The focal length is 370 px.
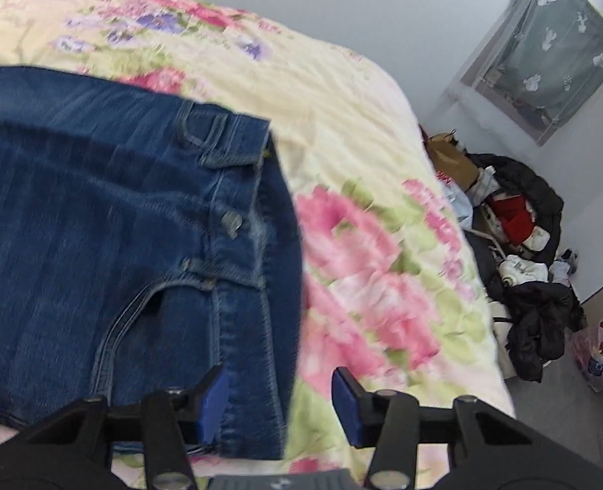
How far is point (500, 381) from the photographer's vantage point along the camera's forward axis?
356 millimetres

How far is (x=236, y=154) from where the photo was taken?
14.88 inches

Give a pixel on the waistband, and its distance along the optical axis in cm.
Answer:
(257, 399), 21.6 cm

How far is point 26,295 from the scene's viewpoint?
0.195m

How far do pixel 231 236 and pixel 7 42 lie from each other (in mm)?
531

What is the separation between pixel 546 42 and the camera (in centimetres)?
161.8

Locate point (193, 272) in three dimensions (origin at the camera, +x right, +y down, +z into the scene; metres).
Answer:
(-0.076, 0.018, 0.254)

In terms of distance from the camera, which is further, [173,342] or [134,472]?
[173,342]

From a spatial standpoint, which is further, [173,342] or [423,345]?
[423,345]

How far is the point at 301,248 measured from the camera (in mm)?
330

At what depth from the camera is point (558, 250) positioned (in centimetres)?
233.0

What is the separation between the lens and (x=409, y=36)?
1.751 metres

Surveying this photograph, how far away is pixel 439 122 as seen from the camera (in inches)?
83.29

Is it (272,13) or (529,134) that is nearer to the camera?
(272,13)

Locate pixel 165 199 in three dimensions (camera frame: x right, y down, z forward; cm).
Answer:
(-11.1, -3.9, 29.1)

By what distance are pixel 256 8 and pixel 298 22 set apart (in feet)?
0.754

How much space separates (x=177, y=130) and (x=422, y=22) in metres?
1.869

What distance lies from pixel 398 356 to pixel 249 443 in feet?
0.502
